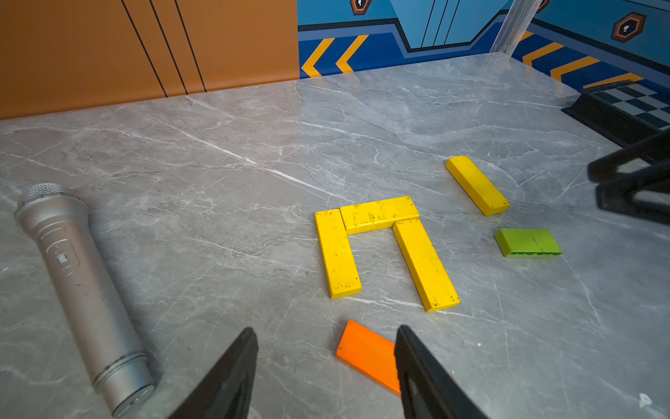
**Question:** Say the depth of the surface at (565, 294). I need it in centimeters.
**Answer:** About 24.1 centimeters from the camera.

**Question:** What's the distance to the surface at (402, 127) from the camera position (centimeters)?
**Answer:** Depth: 40.7 centimeters.

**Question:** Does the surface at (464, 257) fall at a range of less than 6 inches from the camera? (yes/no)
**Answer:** No.

